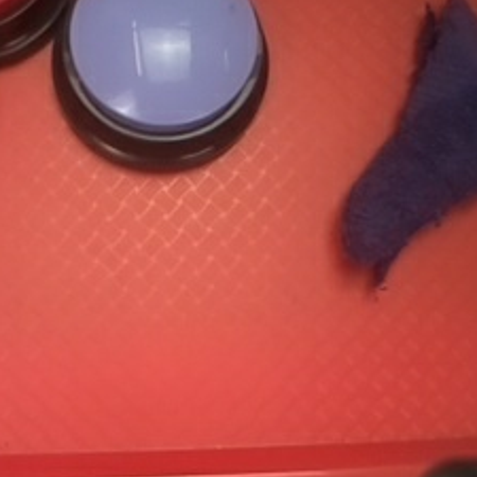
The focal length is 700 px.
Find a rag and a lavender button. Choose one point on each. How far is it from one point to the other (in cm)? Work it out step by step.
Rag: pixel (442, 132), depth ≈ 28.1 cm
Lavender button: pixel (162, 47), depth ≈ 26.2 cm
Offset across the image ≈ 11.8 cm
Depth offset = 28.1 - 26.2 = 1.9 cm
Total distance = √(offset across the image² + depth offset²) = √(11.8² + 1.9²) = 12.0 cm
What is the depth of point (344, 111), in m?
0.30
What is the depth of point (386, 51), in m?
0.30
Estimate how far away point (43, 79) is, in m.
0.29
